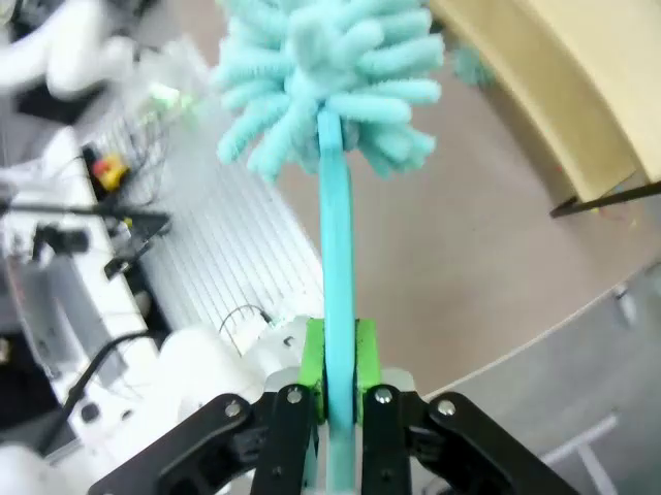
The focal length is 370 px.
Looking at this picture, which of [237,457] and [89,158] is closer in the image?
[237,457]

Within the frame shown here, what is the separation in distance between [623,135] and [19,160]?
3525 millimetres

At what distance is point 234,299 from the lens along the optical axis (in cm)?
89.1

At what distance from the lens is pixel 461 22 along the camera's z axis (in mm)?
436

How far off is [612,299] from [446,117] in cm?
124.4

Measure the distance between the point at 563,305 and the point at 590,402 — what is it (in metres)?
1.145

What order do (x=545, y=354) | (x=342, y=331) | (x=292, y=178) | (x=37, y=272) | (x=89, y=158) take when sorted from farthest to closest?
(x=545, y=354), (x=89, y=158), (x=37, y=272), (x=292, y=178), (x=342, y=331)

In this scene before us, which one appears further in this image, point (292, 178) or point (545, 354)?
point (545, 354)

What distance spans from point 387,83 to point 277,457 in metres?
0.123

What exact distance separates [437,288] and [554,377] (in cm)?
111.5

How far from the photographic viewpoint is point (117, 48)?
67.1 centimetres

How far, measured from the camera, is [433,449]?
0.092 meters

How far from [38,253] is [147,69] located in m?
0.708

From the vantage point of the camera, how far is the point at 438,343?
24.65 inches

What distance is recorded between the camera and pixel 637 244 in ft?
1.679

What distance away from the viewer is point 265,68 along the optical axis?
0.409 ft

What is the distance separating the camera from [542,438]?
1311 millimetres

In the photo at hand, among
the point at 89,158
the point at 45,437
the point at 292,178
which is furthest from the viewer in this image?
the point at 89,158

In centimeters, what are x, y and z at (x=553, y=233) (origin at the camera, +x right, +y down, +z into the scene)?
(38.2, -3.7, 56.1)

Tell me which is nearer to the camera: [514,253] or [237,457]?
[237,457]

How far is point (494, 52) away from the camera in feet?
1.401

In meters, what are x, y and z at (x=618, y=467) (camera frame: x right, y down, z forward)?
(1.385, 1.026, 1.186)

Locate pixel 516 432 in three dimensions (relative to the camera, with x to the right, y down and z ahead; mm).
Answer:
(806, 769, 1346)
